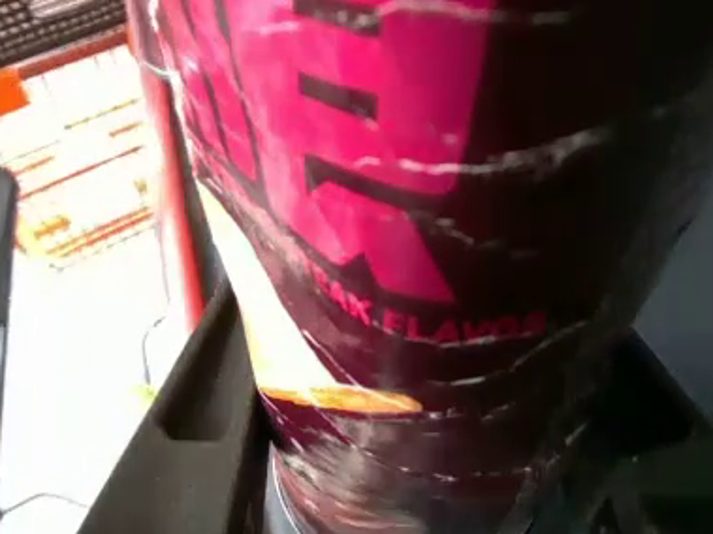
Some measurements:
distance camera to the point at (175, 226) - 26 cm.
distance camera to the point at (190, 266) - 25 cm.
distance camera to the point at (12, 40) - 55 cm.
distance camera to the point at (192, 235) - 26 cm.
